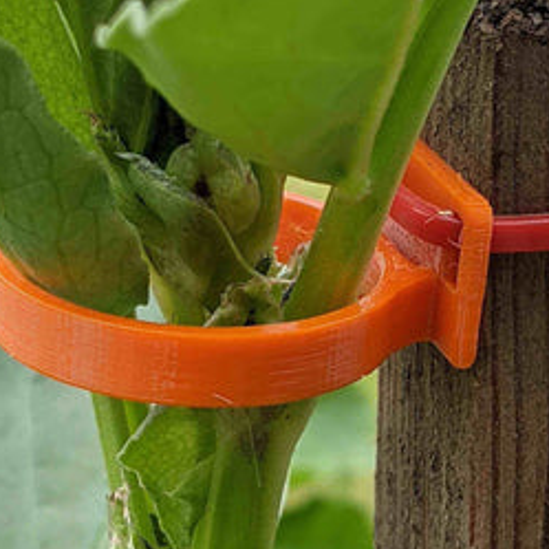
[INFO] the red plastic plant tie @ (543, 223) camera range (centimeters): 22
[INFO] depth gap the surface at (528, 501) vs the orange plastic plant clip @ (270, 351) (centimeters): 3
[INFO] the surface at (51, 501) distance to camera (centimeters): 28
